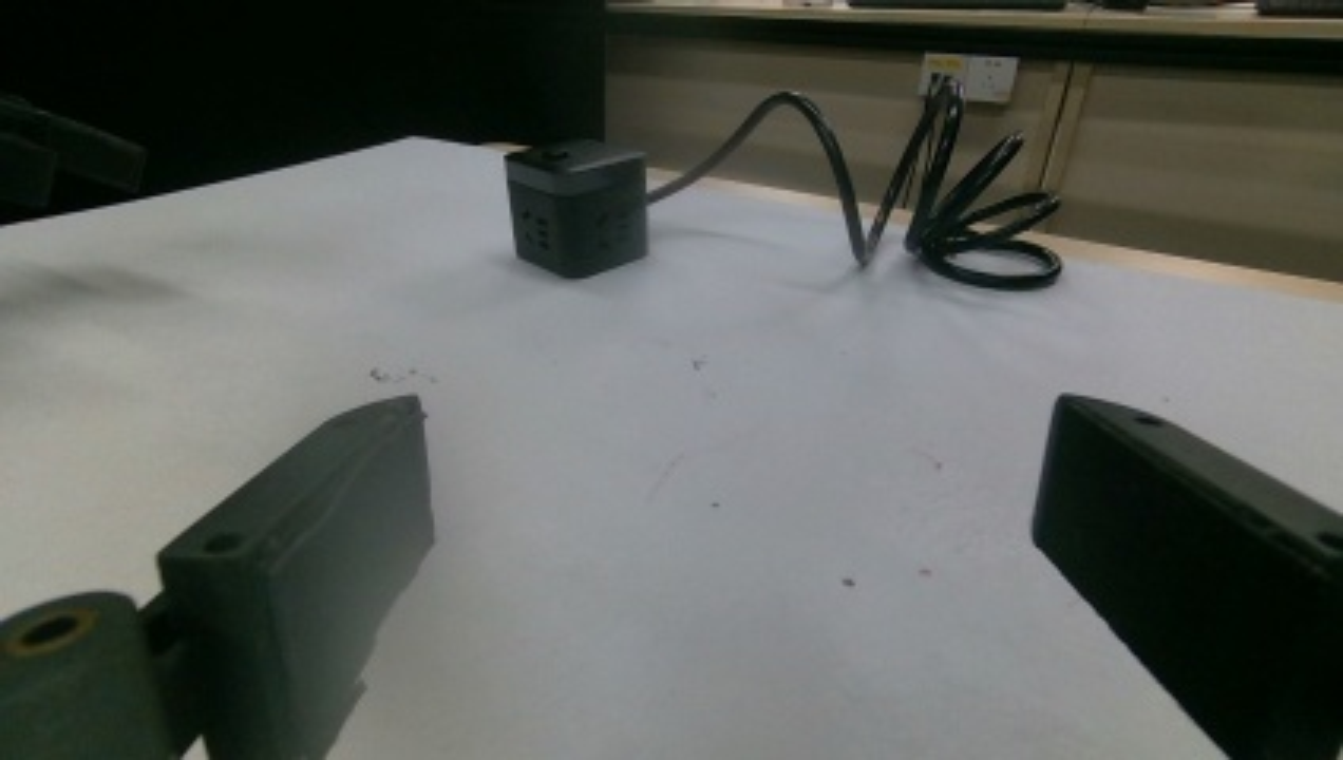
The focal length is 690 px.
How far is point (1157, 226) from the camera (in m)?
1.290
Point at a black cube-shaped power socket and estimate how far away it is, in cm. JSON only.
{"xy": [574, 182], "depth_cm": 33.9}
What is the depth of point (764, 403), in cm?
26.1
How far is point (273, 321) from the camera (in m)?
0.325
